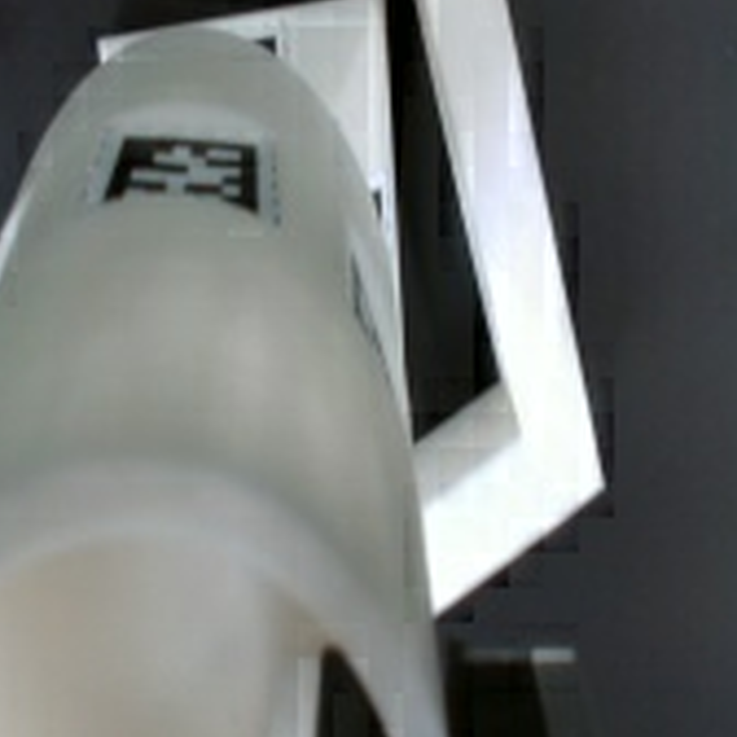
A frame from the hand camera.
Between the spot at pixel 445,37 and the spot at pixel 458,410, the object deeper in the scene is the spot at pixel 458,410.
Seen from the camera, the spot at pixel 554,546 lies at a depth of 251 mm.
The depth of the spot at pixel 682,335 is 240 mm.
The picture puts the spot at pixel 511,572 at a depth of 252 mm.
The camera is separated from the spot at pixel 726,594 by 256 mm.
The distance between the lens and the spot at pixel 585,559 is 252 mm.
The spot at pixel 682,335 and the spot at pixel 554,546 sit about 60 mm from each other.
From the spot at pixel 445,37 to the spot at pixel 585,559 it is 124 mm.
